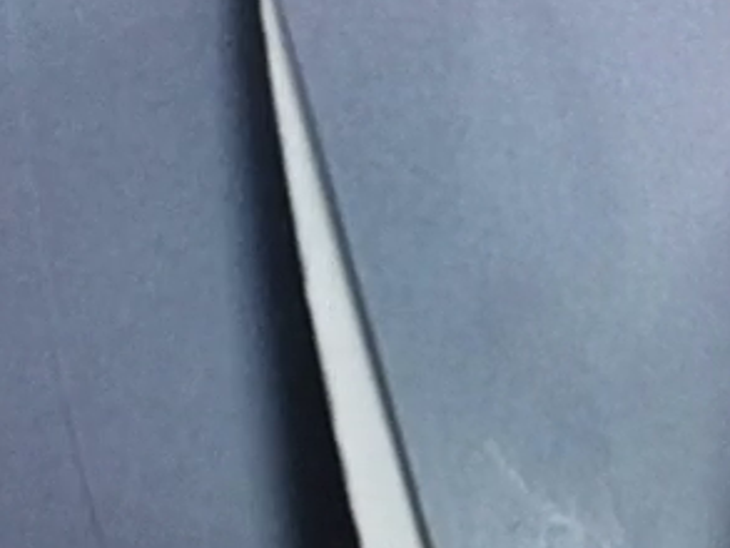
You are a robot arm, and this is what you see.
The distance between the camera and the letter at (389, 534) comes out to 82 millimetres.
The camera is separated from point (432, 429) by 87 millimetres.
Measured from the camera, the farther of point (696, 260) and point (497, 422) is point (696, 260).
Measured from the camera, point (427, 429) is 86 millimetres away.
